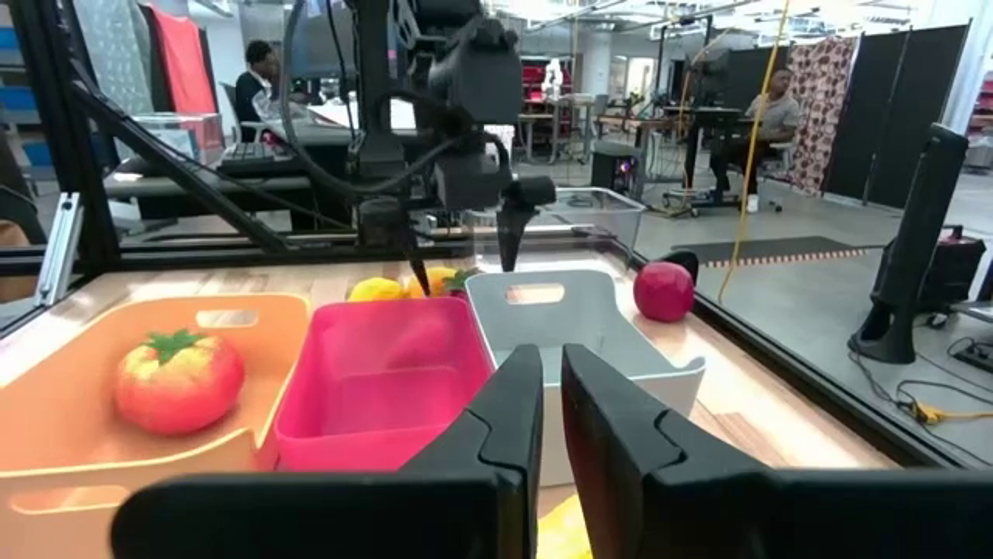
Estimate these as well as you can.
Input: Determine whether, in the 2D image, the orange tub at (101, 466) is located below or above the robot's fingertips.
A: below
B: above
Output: A
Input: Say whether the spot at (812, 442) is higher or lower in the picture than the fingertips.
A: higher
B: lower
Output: B
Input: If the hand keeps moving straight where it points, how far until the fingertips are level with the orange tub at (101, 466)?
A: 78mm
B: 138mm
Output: A
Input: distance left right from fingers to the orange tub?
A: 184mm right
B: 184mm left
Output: B
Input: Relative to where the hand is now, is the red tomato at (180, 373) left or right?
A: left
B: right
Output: A
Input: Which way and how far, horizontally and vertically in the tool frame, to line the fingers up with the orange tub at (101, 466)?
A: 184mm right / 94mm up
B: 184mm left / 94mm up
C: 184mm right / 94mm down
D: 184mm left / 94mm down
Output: D
